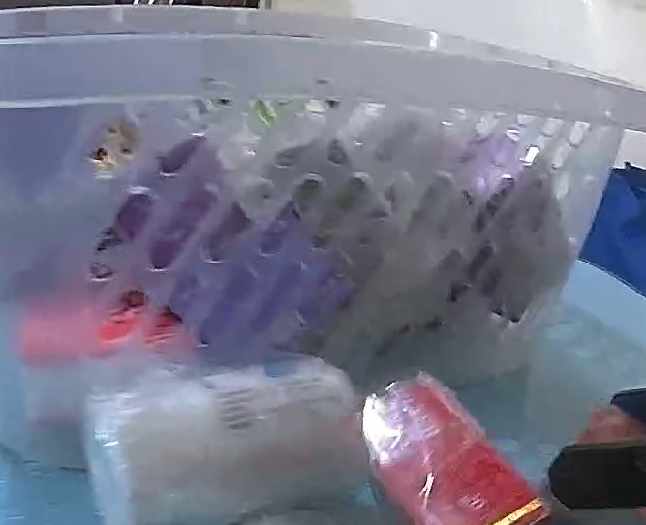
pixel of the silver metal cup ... not in view
the white wrapped roll seen at (220, 442) depth (mm) ... 164
